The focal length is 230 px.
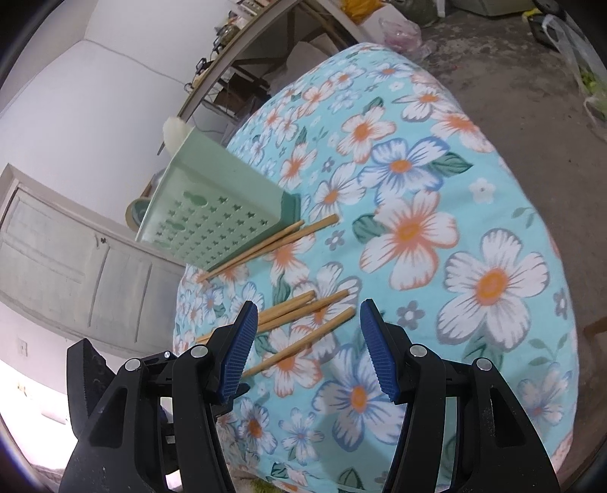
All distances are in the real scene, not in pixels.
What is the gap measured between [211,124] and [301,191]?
1.99m

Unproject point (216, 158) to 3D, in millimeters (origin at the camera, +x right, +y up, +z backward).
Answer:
(-86, 82, -188)

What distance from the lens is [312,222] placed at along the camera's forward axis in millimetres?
222

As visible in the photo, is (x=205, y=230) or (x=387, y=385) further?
(x=205, y=230)

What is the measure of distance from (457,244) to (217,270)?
0.29m

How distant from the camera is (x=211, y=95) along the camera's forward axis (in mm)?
1451

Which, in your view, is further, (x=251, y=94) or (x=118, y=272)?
(x=251, y=94)

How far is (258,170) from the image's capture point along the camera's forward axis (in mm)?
355

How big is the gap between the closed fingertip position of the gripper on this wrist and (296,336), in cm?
6.8

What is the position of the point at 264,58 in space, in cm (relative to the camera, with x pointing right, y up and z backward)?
(-36.6, 150.0, -135.5)

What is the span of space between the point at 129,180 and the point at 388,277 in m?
1.90

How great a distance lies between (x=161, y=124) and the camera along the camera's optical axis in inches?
61.36

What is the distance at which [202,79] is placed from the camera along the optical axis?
2.349ft

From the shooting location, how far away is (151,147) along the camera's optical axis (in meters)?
1.48

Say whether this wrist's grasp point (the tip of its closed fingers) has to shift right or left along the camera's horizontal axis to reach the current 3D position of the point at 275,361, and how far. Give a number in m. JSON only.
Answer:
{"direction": "left", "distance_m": 0.032}

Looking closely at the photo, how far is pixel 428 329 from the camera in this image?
0.379 feet

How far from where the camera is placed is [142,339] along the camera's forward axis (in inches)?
51.77

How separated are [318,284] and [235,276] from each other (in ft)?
0.46

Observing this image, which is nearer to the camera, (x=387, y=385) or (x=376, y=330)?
(x=387, y=385)

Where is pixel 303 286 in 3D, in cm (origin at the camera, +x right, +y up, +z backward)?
(-0.6, -3.3, -19.9)

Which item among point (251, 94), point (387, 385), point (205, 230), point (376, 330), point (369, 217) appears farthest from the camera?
point (251, 94)

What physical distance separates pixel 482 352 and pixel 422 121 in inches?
7.22

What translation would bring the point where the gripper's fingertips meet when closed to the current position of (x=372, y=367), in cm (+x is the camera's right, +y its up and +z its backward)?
(3.8, -3.8, 0.0)

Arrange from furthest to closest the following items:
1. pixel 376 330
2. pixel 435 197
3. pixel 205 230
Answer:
pixel 205 230
pixel 435 197
pixel 376 330

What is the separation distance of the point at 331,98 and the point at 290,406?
35.4cm

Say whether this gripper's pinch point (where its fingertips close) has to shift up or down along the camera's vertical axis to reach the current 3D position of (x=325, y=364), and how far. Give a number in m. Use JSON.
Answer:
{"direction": "down", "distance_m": 0.048}

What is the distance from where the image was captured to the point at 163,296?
5.072 ft
